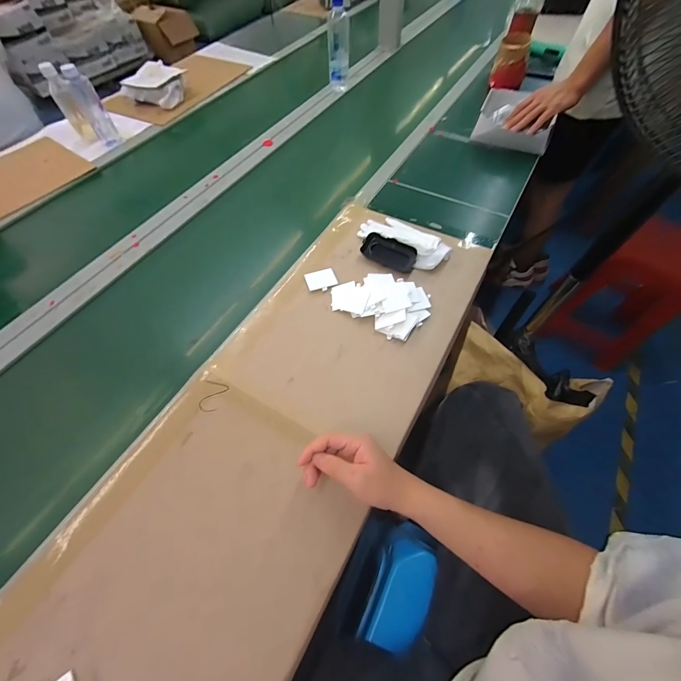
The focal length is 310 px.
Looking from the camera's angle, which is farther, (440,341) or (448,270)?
(448,270)

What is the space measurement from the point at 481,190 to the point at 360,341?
25.54 inches

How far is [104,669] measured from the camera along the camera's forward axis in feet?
1.093

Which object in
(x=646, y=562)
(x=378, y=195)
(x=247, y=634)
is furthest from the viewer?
(x=378, y=195)

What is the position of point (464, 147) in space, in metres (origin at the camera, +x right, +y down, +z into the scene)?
(0.345, -0.536, 0.864)

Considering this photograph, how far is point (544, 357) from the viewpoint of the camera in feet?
4.256

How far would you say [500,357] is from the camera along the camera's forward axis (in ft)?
2.203

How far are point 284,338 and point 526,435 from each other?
1.495 feet

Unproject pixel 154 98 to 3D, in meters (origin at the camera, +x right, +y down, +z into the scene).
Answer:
(-0.616, -0.803, 1.032)

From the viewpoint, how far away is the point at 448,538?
1.175ft

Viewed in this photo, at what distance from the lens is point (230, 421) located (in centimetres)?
46.0

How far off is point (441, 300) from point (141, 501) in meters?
0.559

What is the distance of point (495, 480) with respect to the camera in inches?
19.84

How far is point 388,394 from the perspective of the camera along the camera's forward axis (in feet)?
1.637

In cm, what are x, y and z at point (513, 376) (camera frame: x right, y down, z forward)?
(36.3, 7.5, 65.2)

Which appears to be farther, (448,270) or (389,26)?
(389,26)

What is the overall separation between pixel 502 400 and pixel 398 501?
290 millimetres

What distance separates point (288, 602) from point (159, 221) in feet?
2.610

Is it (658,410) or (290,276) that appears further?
(658,410)

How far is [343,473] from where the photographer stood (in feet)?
1.158

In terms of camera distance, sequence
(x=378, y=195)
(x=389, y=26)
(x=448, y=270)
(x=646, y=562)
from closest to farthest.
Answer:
1. (x=646, y=562)
2. (x=448, y=270)
3. (x=378, y=195)
4. (x=389, y=26)

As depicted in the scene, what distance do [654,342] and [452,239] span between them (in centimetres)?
120.2

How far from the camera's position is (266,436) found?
0.455m
